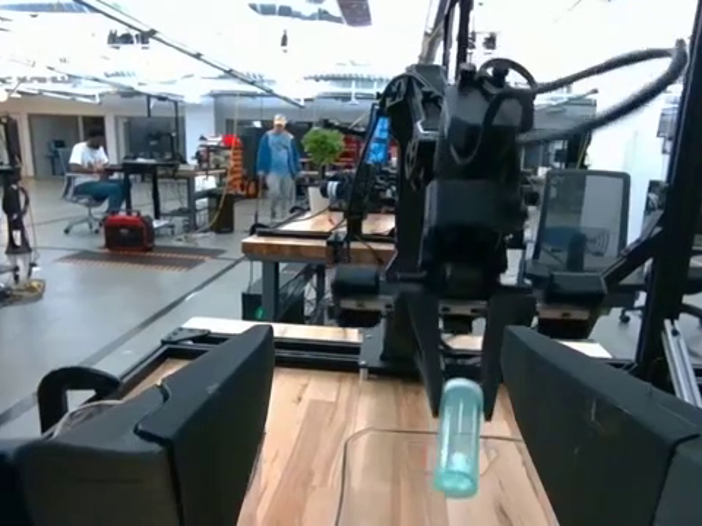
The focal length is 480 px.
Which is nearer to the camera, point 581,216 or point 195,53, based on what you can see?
point 581,216

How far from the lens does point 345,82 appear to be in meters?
4.780

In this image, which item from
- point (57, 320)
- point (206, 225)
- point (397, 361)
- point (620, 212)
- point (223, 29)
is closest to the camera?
point (397, 361)

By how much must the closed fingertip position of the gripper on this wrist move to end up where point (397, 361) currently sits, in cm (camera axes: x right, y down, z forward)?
(5.7, 12.6, 58.9)

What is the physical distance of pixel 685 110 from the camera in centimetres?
60.0

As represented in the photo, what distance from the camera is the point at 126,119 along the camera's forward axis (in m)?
4.934

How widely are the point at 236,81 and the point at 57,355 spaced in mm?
3292

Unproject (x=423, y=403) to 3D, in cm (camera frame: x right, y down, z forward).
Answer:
(9.6, 18.7, 62.4)

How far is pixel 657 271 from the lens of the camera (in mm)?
637

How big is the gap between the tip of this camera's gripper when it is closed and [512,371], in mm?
26

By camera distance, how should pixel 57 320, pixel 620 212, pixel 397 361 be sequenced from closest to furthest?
pixel 397 361, pixel 620 212, pixel 57 320

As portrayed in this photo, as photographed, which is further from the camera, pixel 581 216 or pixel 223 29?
pixel 223 29

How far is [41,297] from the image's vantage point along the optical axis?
3420 millimetres

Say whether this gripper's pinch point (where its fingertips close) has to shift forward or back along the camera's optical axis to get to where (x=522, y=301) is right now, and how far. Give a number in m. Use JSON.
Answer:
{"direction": "forward", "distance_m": 0.208}

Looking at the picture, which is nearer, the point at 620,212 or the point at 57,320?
the point at 620,212

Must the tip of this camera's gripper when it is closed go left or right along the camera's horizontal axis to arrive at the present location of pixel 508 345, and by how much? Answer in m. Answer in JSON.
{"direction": "right", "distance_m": 0.024}

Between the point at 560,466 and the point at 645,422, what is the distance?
2.4 cm

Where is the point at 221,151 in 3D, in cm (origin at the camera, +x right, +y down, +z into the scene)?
(-133.6, -115.6, 490.7)

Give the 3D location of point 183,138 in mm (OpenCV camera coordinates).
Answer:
(-1760, -1315, 4989)

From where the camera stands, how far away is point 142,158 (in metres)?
4.885

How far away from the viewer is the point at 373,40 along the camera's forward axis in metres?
4.625

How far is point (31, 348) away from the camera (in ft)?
8.574

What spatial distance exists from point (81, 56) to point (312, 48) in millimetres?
2274

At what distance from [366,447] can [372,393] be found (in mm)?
122

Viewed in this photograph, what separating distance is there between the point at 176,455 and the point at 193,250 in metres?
5.066

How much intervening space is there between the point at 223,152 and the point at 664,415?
5167 mm

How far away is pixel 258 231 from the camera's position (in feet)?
6.186
